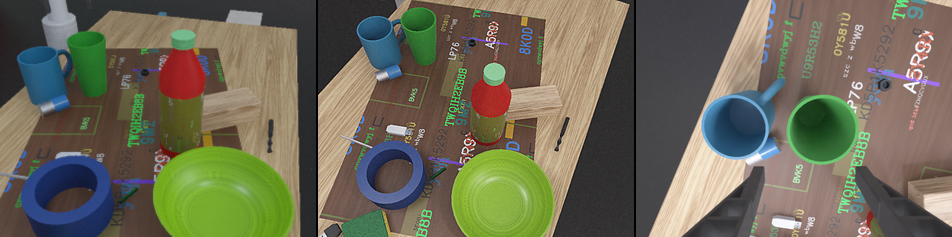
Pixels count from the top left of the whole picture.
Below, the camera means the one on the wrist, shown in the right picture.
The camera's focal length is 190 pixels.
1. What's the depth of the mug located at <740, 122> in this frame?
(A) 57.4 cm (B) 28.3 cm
B
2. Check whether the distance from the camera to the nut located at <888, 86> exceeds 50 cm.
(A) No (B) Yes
A
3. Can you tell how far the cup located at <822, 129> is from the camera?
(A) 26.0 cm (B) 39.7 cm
A
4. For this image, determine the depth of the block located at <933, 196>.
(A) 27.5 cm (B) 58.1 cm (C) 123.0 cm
A
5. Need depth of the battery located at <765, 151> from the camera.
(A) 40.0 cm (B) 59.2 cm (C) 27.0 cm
C
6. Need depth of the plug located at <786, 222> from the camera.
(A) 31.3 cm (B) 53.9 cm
A
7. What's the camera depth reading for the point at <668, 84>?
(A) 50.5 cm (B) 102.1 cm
B
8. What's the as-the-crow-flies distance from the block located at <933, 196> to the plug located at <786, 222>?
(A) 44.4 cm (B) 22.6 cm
B
